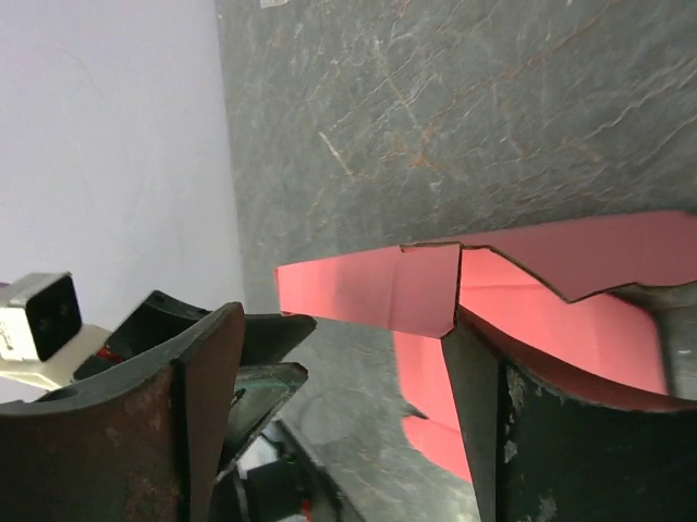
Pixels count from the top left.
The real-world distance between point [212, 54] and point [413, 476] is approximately 0.670 meters.
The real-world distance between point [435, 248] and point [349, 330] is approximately 0.254 meters.
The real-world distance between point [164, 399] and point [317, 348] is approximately 0.338 meters.
